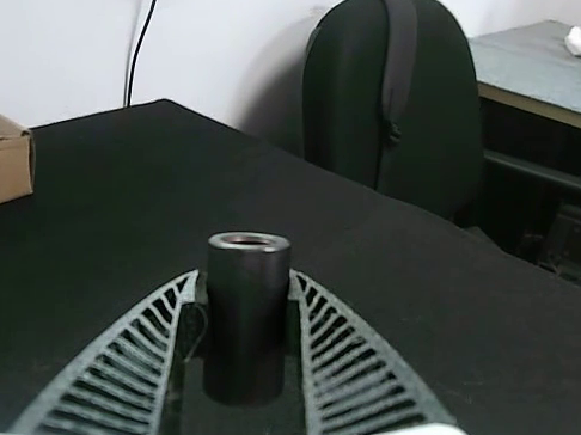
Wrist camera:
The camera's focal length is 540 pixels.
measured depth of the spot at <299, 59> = 94.6 centimeters
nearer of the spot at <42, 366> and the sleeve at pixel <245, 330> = the sleeve at pixel <245, 330>
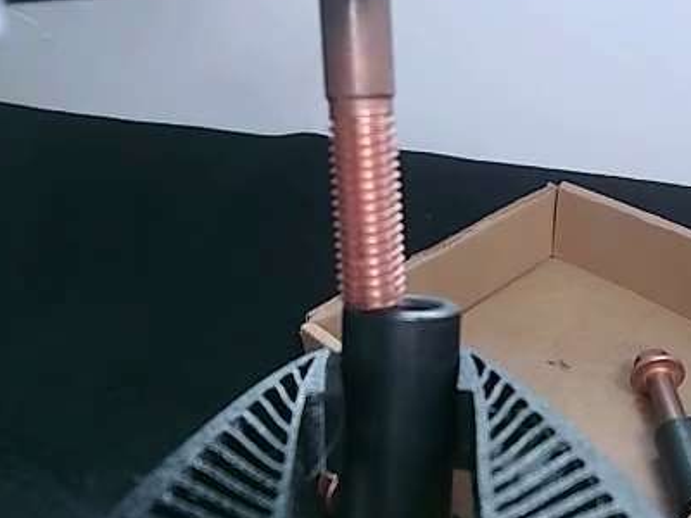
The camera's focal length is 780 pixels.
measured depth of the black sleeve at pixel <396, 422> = 12.2 centimeters
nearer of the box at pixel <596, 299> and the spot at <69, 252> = the box at pixel <596, 299>
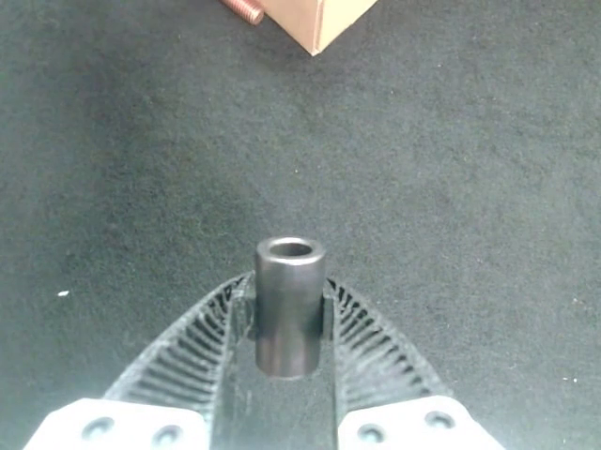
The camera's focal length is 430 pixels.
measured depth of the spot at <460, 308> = 18.7 centimeters
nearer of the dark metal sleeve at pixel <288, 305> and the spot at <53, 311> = the dark metal sleeve at pixel <288, 305>
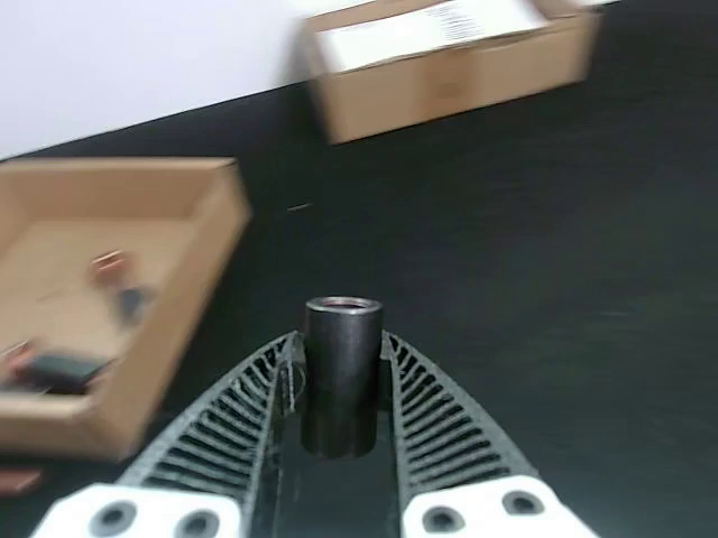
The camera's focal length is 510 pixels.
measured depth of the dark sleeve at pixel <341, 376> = 12.4 centimeters
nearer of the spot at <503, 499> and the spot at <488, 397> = the spot at <503, 499>
